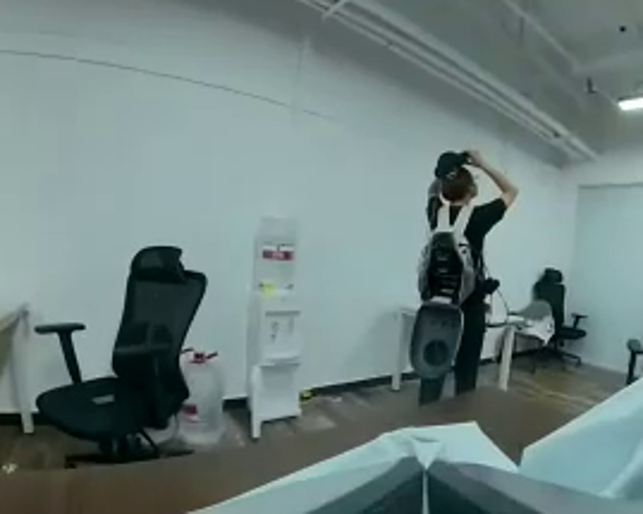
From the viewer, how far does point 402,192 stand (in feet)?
9.75

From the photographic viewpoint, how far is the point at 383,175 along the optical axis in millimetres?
2884

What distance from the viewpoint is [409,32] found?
226.5cm

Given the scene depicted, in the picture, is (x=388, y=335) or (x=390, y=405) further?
(x=388, y=335)

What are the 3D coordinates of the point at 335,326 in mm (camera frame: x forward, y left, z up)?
(2723, -98, -523)

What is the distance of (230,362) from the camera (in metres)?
2.38

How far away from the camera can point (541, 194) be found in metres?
3.91

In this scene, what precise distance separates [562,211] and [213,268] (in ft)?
14.15

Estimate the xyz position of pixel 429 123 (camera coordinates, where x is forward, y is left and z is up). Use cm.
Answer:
(309.0, -92.9, 123.7)

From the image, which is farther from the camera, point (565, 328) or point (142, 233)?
point (565, 328)

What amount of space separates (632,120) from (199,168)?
15.698 ft

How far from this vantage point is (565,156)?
4156mm

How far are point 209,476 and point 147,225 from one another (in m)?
1.91

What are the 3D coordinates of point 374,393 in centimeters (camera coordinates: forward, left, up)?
(274.3, -38.8, -108.8)

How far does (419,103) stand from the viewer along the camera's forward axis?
3030 millimetres

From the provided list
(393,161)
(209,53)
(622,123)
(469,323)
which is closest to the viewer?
(469,323)

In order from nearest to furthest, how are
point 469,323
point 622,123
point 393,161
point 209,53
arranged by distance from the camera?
point 469,323
point 209,53
point 393,161
point 622,123

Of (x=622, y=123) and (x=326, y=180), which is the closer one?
(x=326, y=180)

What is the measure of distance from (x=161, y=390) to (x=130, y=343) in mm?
447

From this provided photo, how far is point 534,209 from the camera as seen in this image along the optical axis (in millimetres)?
3834

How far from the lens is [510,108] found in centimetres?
303.5

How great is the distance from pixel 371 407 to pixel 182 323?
1.50 m

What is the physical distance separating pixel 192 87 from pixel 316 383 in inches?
86.34
